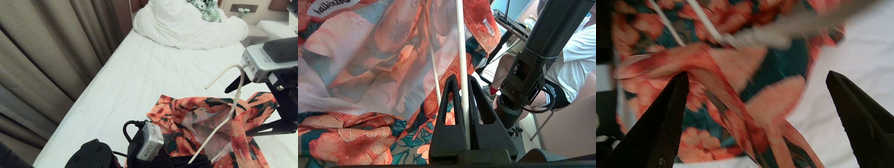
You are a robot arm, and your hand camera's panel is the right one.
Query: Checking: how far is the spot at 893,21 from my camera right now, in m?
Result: Somewhere near 0.426 m.
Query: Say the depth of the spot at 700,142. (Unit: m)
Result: About 0.417 m.
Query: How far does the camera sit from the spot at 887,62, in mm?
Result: Looks like 445 mm.
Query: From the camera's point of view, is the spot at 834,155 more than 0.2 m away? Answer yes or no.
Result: yes
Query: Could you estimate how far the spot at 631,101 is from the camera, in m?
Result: The spot at 631,101 sits about 0.406 m away.
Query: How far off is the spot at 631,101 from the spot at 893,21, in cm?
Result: It comes to 59.7 cm.
